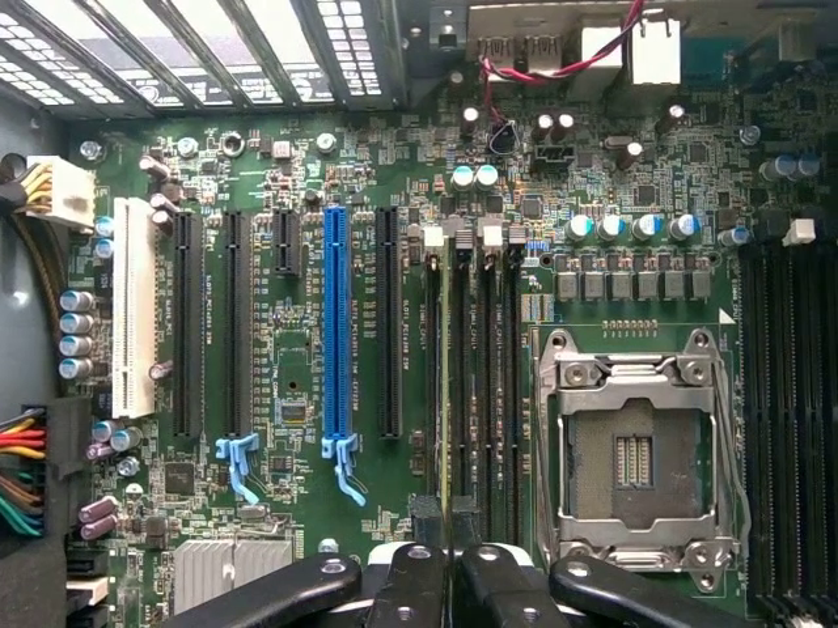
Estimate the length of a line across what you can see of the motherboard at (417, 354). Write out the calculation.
Actual span ≈ 27.5 cm
Endpoints: (63, 362), (747, 348)
Span in the image = √((747 - 63)² + (362 - 348)²) = 684 px
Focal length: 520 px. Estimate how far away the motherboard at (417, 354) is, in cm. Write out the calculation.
Depth = focal length · actual span / span in the image = 520 · 27.5 / 684 = 20.9 cm
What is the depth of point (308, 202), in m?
0.213
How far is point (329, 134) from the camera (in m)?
0.214
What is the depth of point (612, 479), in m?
0.202
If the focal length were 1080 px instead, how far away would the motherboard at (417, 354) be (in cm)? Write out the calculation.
Depth = focal length · actual span / span in the image = 1080 · 27.5 / 684 = 43.4 cm
